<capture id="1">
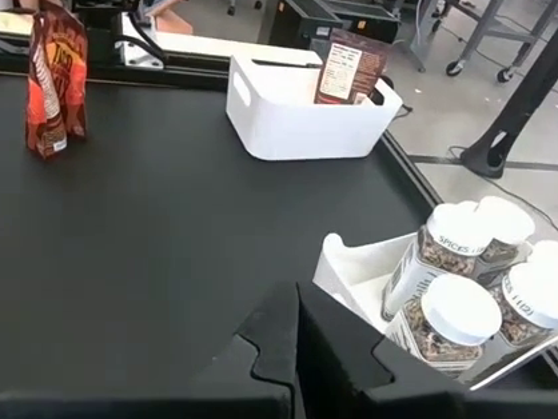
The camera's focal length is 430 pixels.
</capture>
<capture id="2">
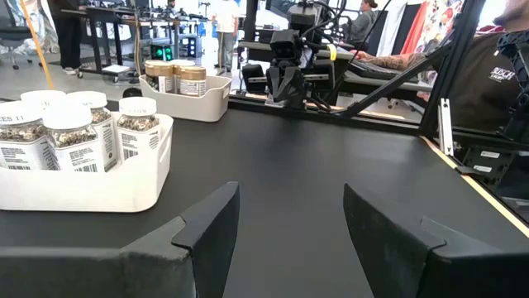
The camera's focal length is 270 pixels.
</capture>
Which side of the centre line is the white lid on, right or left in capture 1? right
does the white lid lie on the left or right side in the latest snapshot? left
